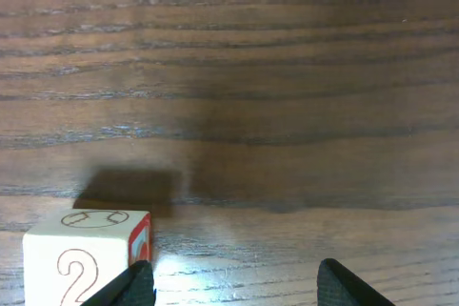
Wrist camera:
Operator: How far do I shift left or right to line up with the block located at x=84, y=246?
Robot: My estimate is 4.5 centimeters to the left.
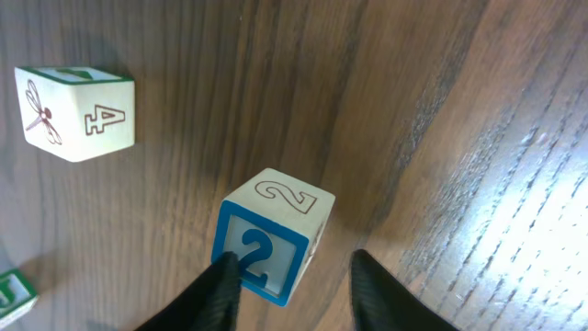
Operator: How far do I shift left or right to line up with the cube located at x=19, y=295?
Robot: My estimate is 20.7 centimeters to the left.
